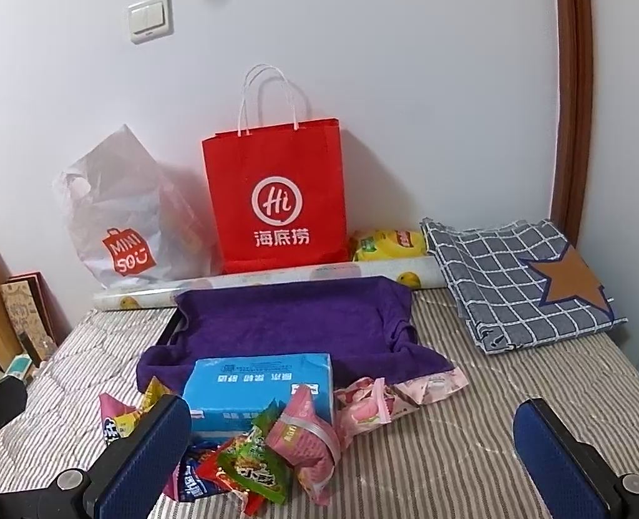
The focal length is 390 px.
Operator: Which of the spot at (512, 285) and the spot at (413, 148) is at the front, depth-wise?
Robot: The spot at (512, 285)
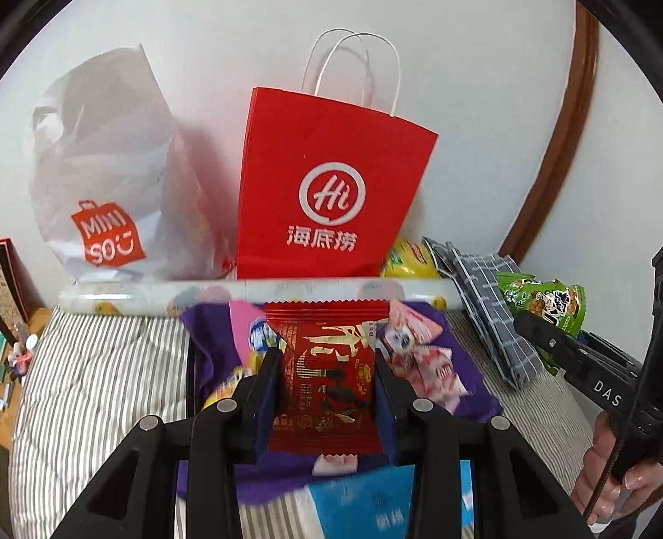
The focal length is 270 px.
Operator: Which of the spot at (137, 293) and the spot at (349, 359) is at the front, depth-wise?
Robot: The spot at (349, 359)
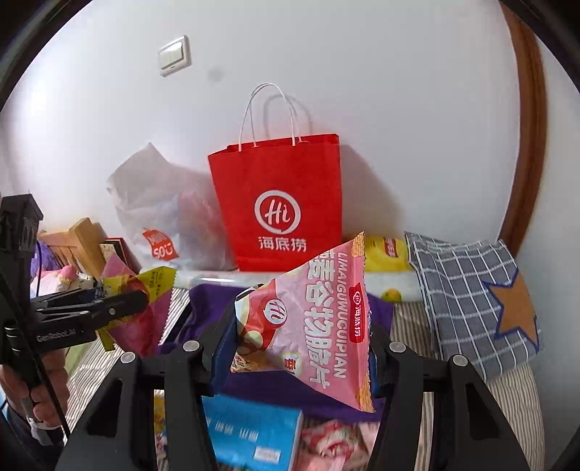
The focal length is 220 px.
Operator: Which of the spot at (414, 194) and the spot at (417, 336) is at the front, depth-wise?
Robot: The spot at (417, 336)
